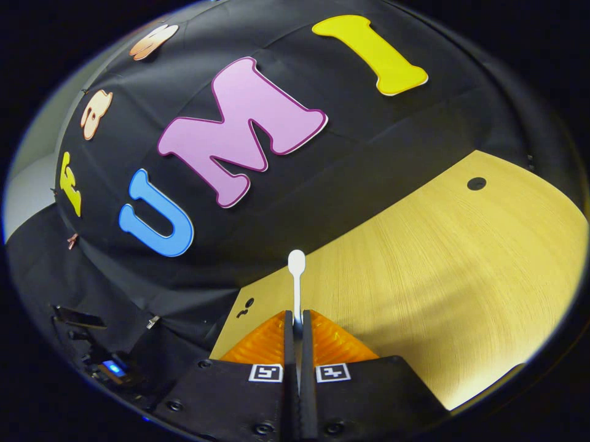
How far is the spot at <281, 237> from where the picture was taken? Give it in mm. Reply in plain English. Looking through the camera, the spot at <281, 237> is about 594mm away.
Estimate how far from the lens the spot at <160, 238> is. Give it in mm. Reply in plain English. The spot at <160, 238> is at a depth of 586mm.
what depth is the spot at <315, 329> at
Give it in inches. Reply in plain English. The spot at <315, 329> has a depth from the camera of 4.2in.
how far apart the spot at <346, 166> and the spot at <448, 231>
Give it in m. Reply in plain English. In the real scene, the spot at <346, 166> and the spot at <448, 231> are separated by 0.288m, point to point.
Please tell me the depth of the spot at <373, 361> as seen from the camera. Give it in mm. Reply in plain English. The spot at <373, 361> has a depth from the camera of 61mm.
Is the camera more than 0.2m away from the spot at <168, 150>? Yes.
